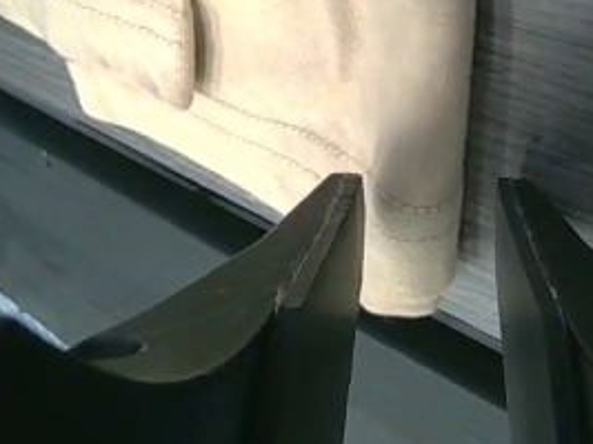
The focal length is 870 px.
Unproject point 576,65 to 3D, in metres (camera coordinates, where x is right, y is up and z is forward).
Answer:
(0.042, 0.023, 0.124)

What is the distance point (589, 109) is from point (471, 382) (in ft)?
0.25

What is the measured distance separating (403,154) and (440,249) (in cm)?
2.2

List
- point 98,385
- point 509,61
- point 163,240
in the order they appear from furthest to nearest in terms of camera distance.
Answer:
point 163,240
point 509,61
point 98,385

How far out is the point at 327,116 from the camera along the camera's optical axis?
0.16 meters

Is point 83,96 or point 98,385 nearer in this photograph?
point 98,385

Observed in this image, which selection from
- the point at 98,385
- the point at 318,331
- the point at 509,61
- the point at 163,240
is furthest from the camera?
the point at 163,240

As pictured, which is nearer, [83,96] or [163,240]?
[83,96]

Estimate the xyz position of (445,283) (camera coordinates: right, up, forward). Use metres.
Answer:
(0.029, -0.012, 0.167)

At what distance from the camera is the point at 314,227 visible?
120mm

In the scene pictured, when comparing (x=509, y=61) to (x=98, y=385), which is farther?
(x=509, y=61)

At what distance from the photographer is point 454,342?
18.6 cm

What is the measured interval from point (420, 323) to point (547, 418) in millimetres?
113

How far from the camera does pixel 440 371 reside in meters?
0.19

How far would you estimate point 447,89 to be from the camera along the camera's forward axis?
0.14 m

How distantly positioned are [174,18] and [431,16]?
66 millimetres

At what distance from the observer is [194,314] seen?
0.302 feet

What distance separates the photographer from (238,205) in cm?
23.0

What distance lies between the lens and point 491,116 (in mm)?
142

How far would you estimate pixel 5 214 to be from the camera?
1.146ft

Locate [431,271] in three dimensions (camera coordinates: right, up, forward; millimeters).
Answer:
(25, -9, 162)

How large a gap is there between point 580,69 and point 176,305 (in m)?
0.07

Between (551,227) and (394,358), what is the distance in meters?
0.09
